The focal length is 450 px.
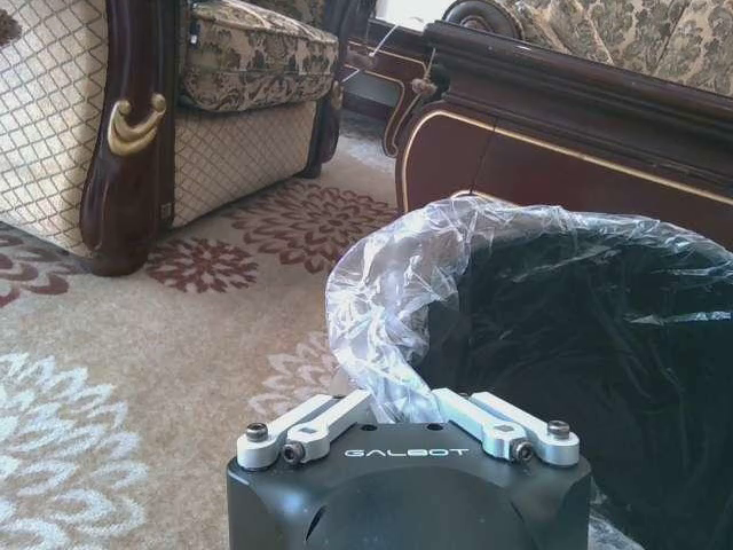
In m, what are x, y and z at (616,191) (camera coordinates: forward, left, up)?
(0.592, -0.328, 0.118)

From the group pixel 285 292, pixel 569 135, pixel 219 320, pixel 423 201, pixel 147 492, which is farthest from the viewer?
pixel 285 292

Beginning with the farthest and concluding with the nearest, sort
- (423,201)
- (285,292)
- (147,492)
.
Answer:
(285,292)
(423,201)
(147,492)

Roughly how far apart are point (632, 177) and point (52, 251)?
0.946 metres

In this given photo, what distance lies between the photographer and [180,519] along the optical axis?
46.9cm

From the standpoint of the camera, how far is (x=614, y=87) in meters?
0.517

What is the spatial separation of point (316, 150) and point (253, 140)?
0.386m

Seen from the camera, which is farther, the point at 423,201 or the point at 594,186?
the point at 423,201

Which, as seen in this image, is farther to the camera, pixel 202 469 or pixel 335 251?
pixel 335 251

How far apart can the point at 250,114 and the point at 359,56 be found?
674 mm

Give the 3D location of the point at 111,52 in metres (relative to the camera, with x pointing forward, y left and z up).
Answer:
(0.623, 0.358, 0.320)

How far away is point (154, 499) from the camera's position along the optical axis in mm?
480

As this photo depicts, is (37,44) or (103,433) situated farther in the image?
(37,44)

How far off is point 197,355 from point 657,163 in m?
0.683

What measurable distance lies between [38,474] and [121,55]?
547 millimetres

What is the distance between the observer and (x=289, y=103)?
1.136m

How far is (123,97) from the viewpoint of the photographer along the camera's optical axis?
2.145 ft

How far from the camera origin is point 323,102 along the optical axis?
1.327 m

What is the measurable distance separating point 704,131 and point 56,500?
2.669ft

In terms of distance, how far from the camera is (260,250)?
1002 millimetres

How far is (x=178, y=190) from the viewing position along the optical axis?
86.3 centimetres

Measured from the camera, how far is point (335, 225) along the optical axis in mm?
1216

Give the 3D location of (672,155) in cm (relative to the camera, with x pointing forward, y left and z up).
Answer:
(55.1, -37.5, 15.6)
